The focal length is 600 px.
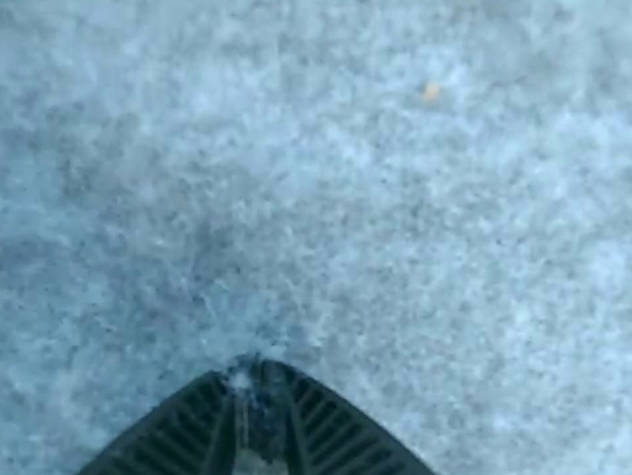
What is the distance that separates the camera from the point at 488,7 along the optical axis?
11.4cm

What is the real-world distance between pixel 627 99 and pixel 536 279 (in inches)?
1.47

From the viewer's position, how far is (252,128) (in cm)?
11.3

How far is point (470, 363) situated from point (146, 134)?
0.076 metres

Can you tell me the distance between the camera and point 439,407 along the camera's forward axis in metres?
0.118

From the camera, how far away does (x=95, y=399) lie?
0.118 m

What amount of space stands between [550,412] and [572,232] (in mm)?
35

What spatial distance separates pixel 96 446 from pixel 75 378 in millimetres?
15

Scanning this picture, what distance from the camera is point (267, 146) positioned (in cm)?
11.4

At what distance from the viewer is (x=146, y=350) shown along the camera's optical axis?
11.7cm

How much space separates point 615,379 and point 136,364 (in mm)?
93

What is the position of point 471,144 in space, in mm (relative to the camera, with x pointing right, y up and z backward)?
(29, 17, -114)

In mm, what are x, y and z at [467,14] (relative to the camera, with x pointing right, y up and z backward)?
(28, 41, -113)

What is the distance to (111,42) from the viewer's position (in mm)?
111

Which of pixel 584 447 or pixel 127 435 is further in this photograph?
pixel 584 447

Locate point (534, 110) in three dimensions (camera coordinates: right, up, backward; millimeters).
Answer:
(41, 24, -114)

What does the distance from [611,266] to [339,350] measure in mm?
54

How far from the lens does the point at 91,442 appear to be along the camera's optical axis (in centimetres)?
11.9

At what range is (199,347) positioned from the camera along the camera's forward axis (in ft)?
0.386
